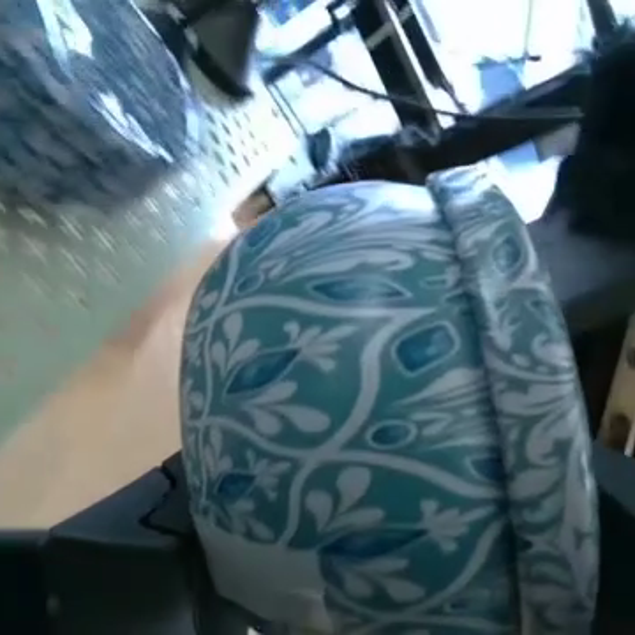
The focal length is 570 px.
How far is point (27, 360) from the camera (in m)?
0.127
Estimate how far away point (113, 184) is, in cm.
13.3
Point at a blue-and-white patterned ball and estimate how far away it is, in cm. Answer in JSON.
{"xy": [388, 438], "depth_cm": 5.8}
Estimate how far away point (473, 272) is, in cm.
6.3
